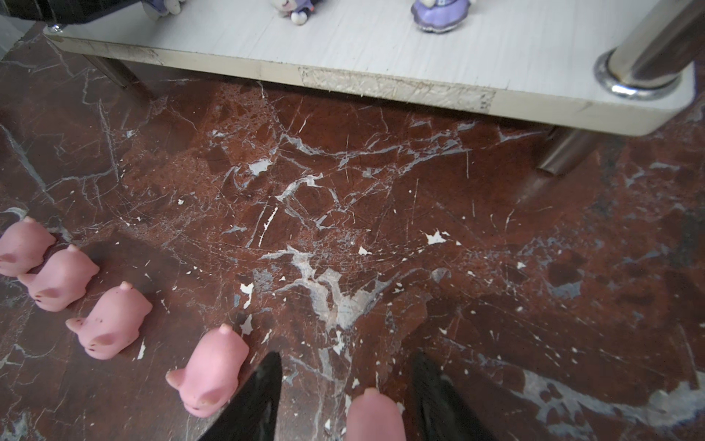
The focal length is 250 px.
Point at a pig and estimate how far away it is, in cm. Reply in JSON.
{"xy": [376, 416], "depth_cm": 12.3}
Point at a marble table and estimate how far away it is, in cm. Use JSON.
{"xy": [344, 190], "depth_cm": 19.6}
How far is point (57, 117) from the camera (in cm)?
31.4
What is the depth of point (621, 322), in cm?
13.5
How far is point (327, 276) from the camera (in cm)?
17.5
